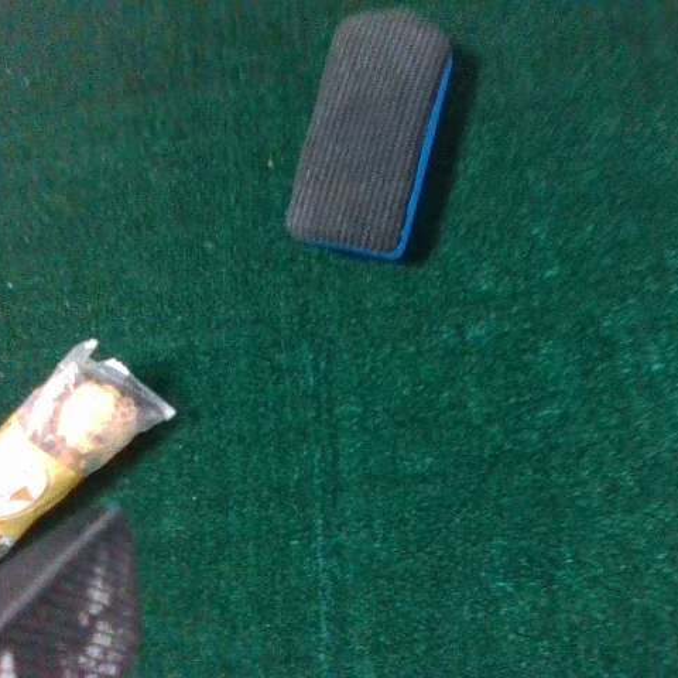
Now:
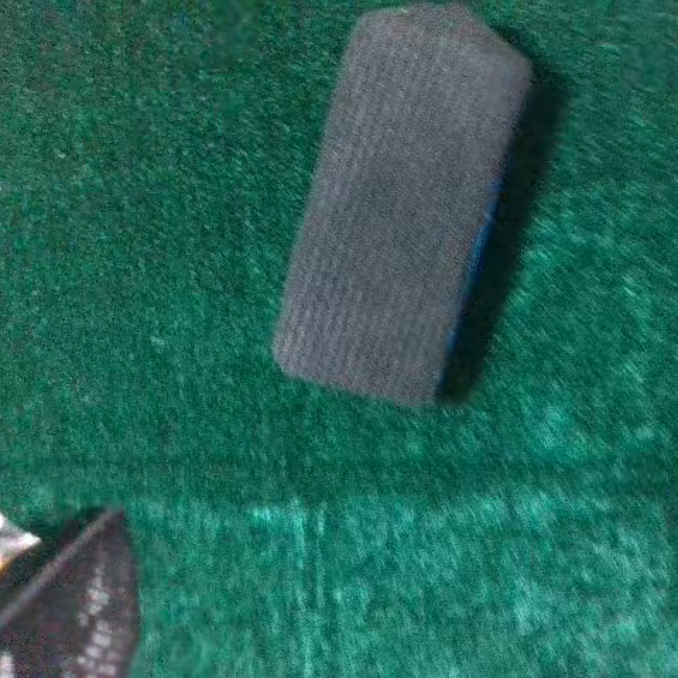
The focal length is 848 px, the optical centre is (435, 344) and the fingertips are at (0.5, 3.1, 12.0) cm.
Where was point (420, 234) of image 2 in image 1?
[383, 133]
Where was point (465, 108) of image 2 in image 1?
[409, 59]
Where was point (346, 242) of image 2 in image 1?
[335, 142]
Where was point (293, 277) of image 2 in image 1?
[300, 170]
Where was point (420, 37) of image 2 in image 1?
[378, 23]
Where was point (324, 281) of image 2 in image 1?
[320, 167]
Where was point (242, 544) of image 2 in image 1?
[266, 380]
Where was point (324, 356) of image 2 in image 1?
[320, 217]
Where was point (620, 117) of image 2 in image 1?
[515, 76]
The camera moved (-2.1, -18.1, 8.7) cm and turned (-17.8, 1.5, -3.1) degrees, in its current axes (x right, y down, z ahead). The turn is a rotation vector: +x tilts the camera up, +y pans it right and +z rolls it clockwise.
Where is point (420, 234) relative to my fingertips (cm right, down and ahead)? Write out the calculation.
Same point in image 1: (383, 133)
Lens distortion: small
Corrected for the turn = (383, 133) rotated by (17.8, -1.5, 3.1) degrees = (373, -186)
Shift in y = -186 - 234 = -420 px
Pixels from centre = -186 - 344 = -530 px
Depth = (focal length * move down - pixels from centre * move ahead) / shift = (848 * (-18.1) - (-530) * 8.7) / (-420) = (-15348.8 - (-4611)) / (-420) = -10737.8 / (-420) = 25.6 cm
Right of the camera = (x - centre x) * depth / focal length = (420 - 435) * 25.6 / 848 = -0.5 cm
Down from the camera = (y - centre y) * depth / focal length = (234 - 344) * 25.6 / 848 = -3.3 cm
Offset = (right, down, depth) - fingertips = (-0.5, -3.3, 25.6) - (0.5, 3.1, 12.0) = (-1.0, -6.4, 13.6) cm
Would the fingertips close on that exact spot? no
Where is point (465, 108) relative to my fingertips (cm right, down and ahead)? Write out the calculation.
Same point in image 1: (409, 59)
Lens distortion: small
Corrected for the turn = (409, 59) rotated by (17.8, -1.5, 3.1) degrees = (406, -283)
Shift in y = -283 - 108 = -391 px
Pixels from centre = -283 - 344 = -627 px
Depth = (focal length * move down - pixels from centre * move ahead) / shift = (848 * (-18.1) - (-627) * 8.7) / (-391) = (-15348.8 - (-5454.9)) / (-391) = -9893.9 / (-391) = 25.3 cm
Right of the camera = (x - centre x) * depth / focal length = (465 - 435) * 25.3 / 848 = 0.9 cm
Down from the camera = (y - centre y) * depth / focal length = (108 - 344) * 25.3 / 848 = -7.0 cm
Offset = (right, down, depth) - fingertips = (0.9, -7.0, 25.3) - (0.5, 3.1, 12.0) = (0.4, -10.1, 13.3) cm
Would the fingertips close on that exact spot? no
